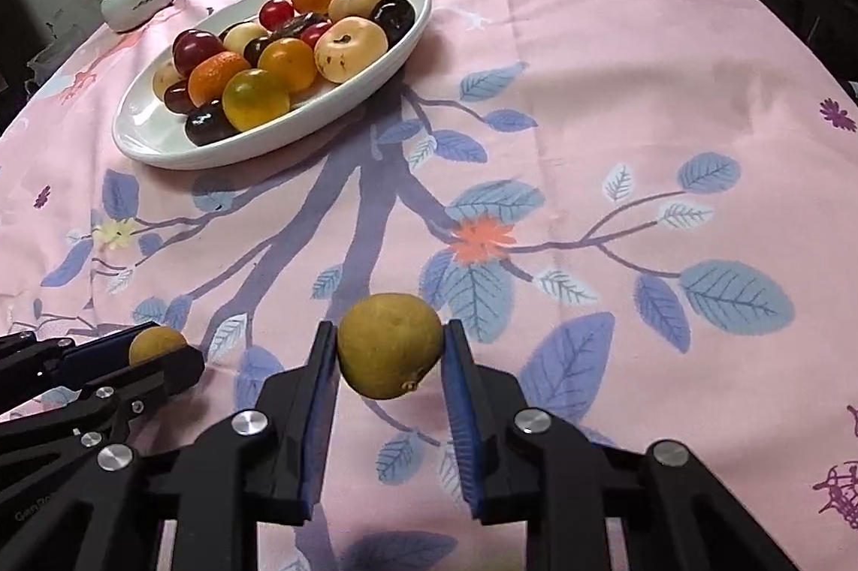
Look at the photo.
The yellow fruit seen at (x=388, y=339) reaches the dark cherry seen at (x=392, y=14) after moving, by the camera's directions, 1mm to the right, 162mm up and 176mm forward.
Measured along the camera's axes, the move that sends the white plate seen at (x=146, y=129) to where the yellow fruit seen at (x=388, y=339) is comes to 190mm to the right, 97mm down and 210mm back.
